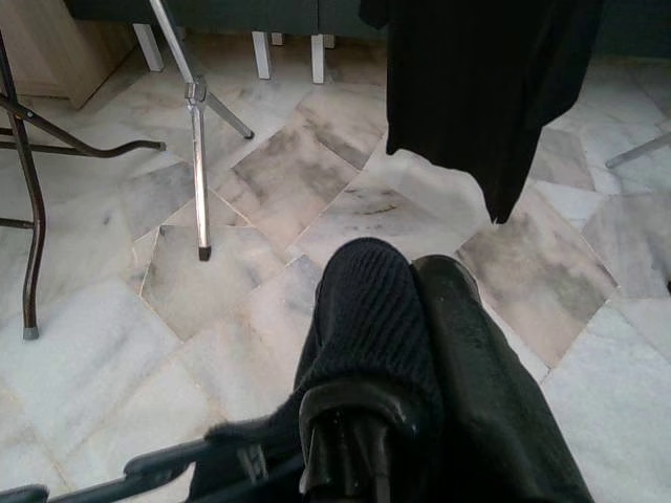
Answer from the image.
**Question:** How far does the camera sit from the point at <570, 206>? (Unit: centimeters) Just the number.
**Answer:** 112.1

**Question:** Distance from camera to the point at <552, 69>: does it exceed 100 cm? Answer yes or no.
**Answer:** no

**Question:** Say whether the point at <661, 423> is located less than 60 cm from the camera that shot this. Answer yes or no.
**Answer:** no

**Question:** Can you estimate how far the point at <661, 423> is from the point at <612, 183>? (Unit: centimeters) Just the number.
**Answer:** 66.2

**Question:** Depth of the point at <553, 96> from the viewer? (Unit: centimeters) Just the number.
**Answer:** 59.7

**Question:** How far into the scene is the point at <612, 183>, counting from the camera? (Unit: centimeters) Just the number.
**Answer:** 117.6

